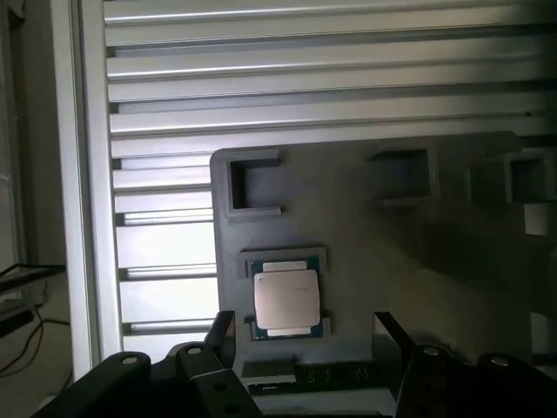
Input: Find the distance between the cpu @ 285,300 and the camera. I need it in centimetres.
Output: Around 22.0 centimetres.
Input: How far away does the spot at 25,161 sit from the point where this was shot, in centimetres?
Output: Around 102.7 centimetres.
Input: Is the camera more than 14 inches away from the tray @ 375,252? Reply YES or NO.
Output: NO.
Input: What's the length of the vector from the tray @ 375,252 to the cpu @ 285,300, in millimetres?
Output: Around 70 millimetres.
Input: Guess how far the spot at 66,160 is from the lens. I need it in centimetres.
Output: Around 23.9 centimetres.
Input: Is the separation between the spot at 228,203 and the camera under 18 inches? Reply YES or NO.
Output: YES.
